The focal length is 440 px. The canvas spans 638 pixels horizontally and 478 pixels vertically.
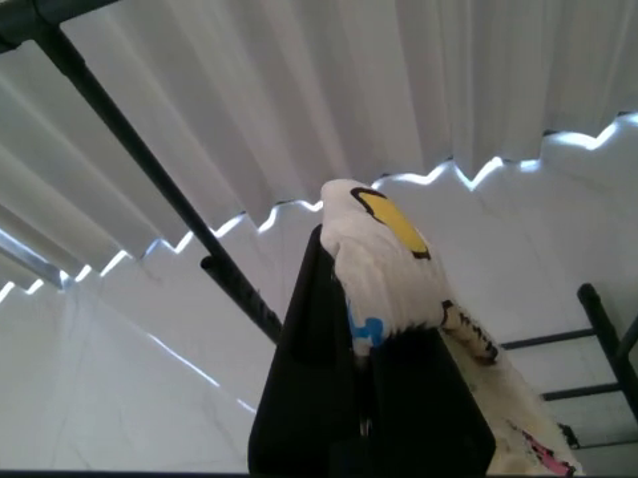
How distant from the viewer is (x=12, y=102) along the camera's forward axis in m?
1.17

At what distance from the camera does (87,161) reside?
134.9 centimetres

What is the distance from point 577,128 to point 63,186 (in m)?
1.72

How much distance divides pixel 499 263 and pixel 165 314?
44.17 inches

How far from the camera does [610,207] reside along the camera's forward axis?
1.31 m

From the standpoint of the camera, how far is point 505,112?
135.3cm

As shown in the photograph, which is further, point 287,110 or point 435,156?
point 435,156

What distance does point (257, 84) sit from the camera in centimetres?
121.4

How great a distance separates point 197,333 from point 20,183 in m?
0.76

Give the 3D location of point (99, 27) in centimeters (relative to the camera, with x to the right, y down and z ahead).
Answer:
(-53.7, -51.7, 103.6)

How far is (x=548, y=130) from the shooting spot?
1501 millimetres

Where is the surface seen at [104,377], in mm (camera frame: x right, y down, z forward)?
(-731, 474, 1435)

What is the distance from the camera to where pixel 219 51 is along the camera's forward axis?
3.691 feet

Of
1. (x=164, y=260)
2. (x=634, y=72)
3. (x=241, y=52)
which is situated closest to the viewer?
(x=241, y=52)

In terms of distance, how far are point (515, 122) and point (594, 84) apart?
248mm

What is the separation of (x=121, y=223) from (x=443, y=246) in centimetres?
115.2

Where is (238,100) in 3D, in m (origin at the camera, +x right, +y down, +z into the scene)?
(-0.237, -0.405, 1.262)

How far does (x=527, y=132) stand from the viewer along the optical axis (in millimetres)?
1400

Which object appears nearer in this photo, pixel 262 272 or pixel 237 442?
pixel 237 442

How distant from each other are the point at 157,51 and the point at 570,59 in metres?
1.16

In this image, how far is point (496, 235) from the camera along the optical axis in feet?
4.46

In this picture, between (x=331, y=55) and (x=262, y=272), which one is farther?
(x=262, y=272)

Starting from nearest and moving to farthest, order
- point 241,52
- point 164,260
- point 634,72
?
1. point 241,52
2. point 634,72
3. point 164,260
